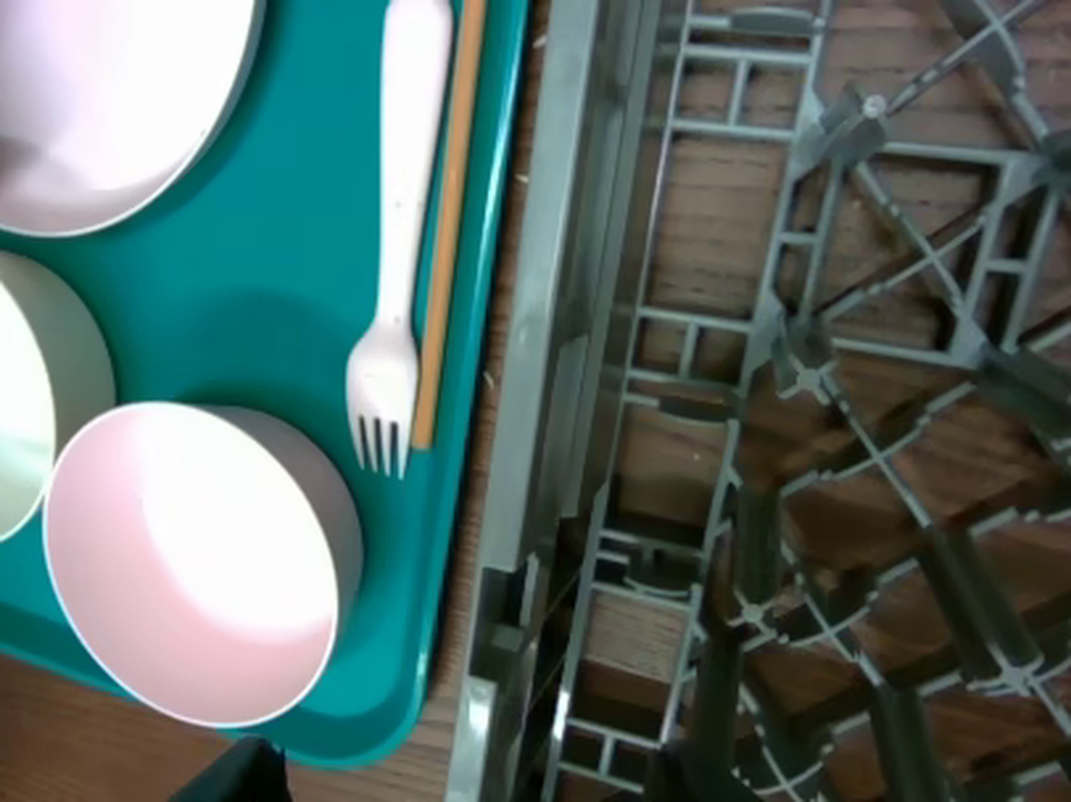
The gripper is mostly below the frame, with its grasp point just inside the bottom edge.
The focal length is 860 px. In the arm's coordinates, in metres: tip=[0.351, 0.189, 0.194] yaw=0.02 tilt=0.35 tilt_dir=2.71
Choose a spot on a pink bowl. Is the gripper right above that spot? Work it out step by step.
Pink bowl: pixel (201, 518)
Spot straight below the gripper: (655, 424)
Gap right in the picture ≈ -0.173 m
Gap up in the picture ≈ -0.053 m
Picture right, in the arm's axes = (cos(yaw), sin(yaw)) = (cos(0.02), sin(0.02)) = (1.000, 0.020)
Picture up, in the arm's axes = (-sin(yaw), cos(yaw)) = (-0.020, 1.000)
Move = gap right × picture right + gap up × picture up = -0.173 × (1.000, 0.020) + (-0.053) × (-0.020, 1.000) = (-0.172, -0.056) m
Goal = tip + move = (0.351, 0.189) + (-0.172, -0.056) = (0.179, 0.133) m
Length of the move = √((-0.172)² + (-0.056)²) = 0.181 m
Lined up (within 0.02 m)? 0.181 ≥ 0.02, so no
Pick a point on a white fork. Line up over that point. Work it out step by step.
White fork: pixel (407, 93)
Spot straight below the gripper: (655, 424)
Gap right in the picture ≈ -0.083 m
Gap up in the picture ≈ 0.100 m
Picture right, in the arm's axes = (cos(yaw), sin(yaw)) = (cos(0.02), sin(0.02)) = (1.000, 0.020)
Picture up, in the arm's axes = (-sin(yaw), cos(yaw)) = (-0.020, 1.000)
Move = gap right × picture right + gap up × picture up = -0.083 × (1.000, 0.020) + 0.100 × (-0.020, 1.000) = (-0.085, 0.098) m
Goal = tip + move = (0.351, 0.189) + (-0.085, 0.098) = (0.266, 0.287) m
Length of the move = √((-0.085)² + 0.098²) = 0.130 m
Lined up before moving (within 0.02 m)? 0.130 ≥ 0.02, so no
